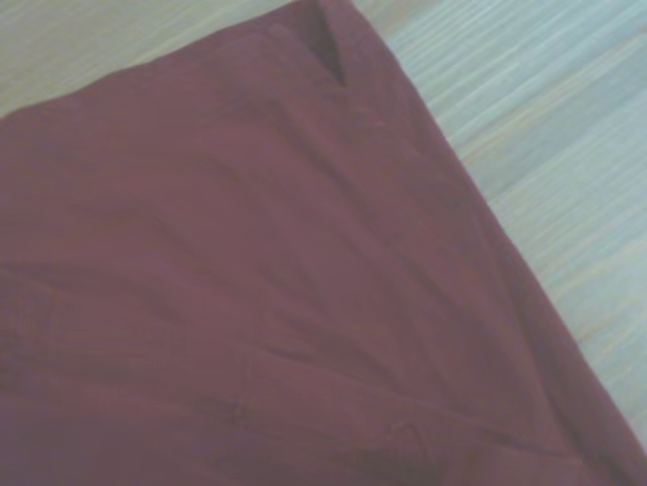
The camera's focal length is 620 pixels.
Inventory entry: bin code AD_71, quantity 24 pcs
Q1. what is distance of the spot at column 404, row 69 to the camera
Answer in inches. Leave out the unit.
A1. 7.8

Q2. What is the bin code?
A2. The bin code is AD_71.

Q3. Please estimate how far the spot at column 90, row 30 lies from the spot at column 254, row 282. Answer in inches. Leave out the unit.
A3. 4.0

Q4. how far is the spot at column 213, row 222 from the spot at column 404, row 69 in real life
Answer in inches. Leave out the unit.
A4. 3.0

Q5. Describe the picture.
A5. A blurry close-up shows a wrinkled, dark reddish piece of cloth lying on a light wood-grain surface.

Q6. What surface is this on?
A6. A light wood-grain surface

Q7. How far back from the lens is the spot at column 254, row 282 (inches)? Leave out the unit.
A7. 7.4

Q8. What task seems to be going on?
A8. It looks like a piece of cloth is being handled, perhaps to fold or flatten it.

